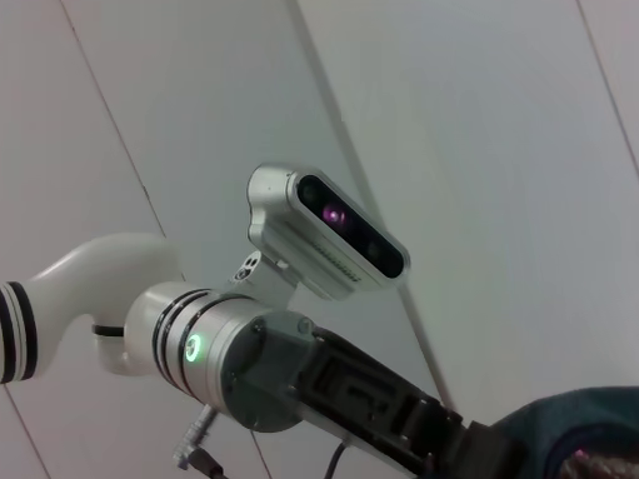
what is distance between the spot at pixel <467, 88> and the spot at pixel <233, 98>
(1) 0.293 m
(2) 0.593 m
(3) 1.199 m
(2) 0.593 m
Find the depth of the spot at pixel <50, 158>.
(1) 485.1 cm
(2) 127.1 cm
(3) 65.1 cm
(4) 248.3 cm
(2) 127.1 cm
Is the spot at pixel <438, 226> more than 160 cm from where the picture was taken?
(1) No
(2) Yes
(1) No
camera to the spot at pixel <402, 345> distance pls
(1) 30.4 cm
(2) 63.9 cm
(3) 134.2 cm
(3) 134.2 cm
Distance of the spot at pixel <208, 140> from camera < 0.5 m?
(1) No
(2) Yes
(1) No
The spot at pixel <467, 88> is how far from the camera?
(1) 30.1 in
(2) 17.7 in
(1) 30.1 in
